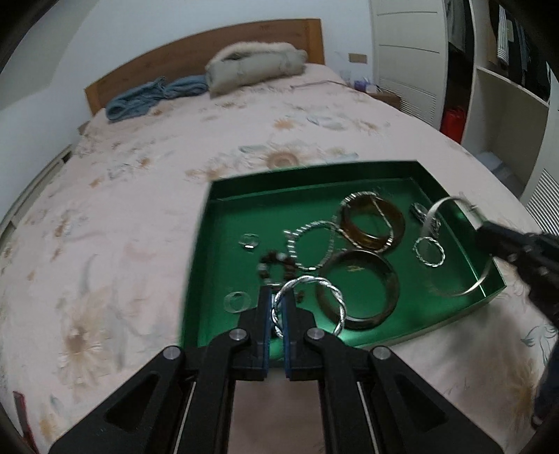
Need the camera-distance difference: pixel x=147, y=146 minus pixel x=359, y=185. From the viewpoint, pixel x=147, y=146 is farther than pixel x=359, y=185 by approximately 262 millimeters.
If I'm looking through this camera, how far away is pixel x=441, y=122? In camera coordinates, pixel x=441, y=122 has a depth of 888 millimeters.
Need the farther of pixel x=336, y=58 and pixel x=229, y=202 from the camera. Depth comparison of pixel x=336, y=58 and pixel x=229, y=202: the farther is pixel x=336, y=58.
So how far away from us is pixel x=153, y=220 in this picture? Pixel x=153, y=220 sits 273 millimeters from the camera.
Tell me the distance between the camera and pixel x=269, y=198. The distance between the camera and pixel x=269, y=198 comes out to 275 millimeters.
distance from pixel x=359, y=185 to pixel x=153, y=220? Between pixel x=359, y=185 and pixel x=153, y=220, the distance is 295 millimeters.
Pixel x=441, y=122 is how far from pixel x=229, y=202? The actual distance between pixel x=229, y=202 and pixel x=441, y=122 is close to 1392 millimeters.
